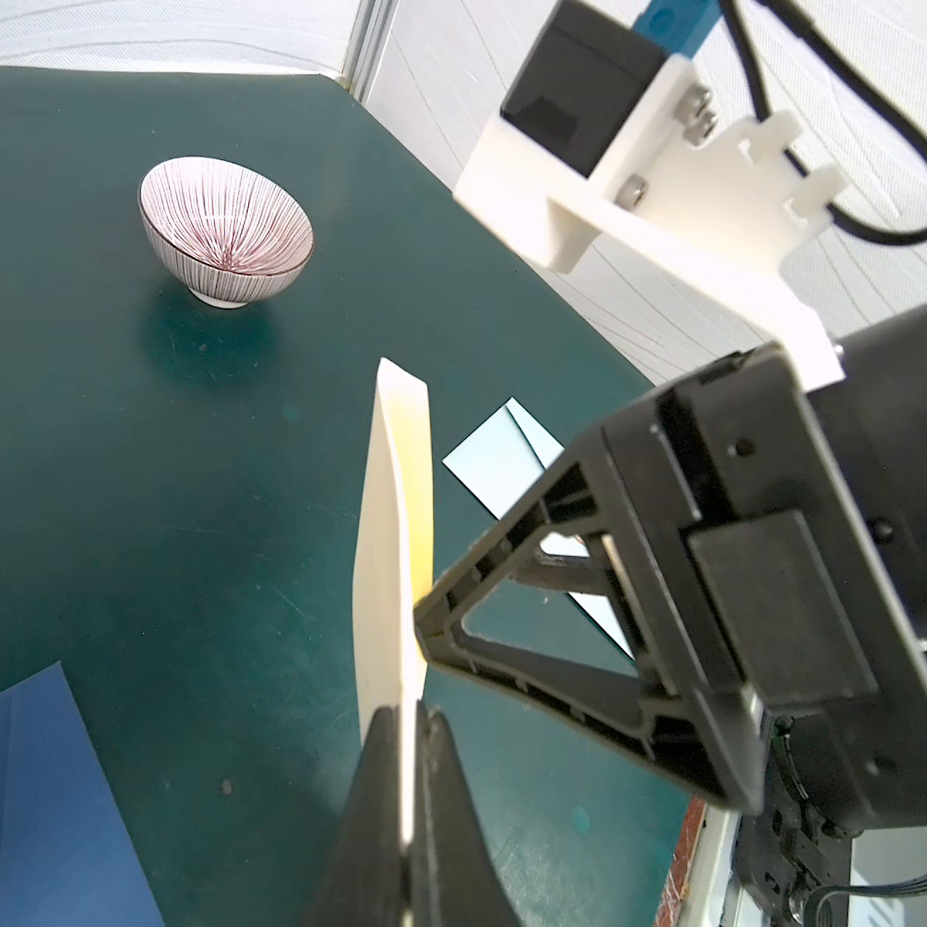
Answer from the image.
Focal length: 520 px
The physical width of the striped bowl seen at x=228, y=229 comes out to 0.11m.
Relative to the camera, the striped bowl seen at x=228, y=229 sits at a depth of 0.39m.
